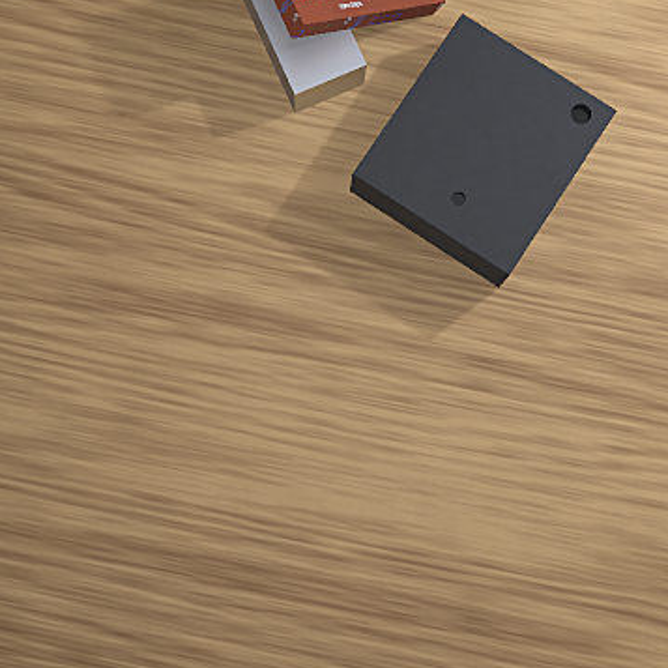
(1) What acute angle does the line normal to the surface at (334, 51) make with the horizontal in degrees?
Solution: 90 deg
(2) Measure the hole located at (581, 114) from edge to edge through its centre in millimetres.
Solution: 16 mm
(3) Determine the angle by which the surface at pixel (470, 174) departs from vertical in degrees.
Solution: 90 deg
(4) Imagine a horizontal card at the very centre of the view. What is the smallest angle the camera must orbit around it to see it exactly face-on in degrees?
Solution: 9 deg
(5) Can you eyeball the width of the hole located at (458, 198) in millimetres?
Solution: 11 mm
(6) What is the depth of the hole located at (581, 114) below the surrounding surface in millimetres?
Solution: 11 mm
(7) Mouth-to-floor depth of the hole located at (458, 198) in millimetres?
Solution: 6 mm
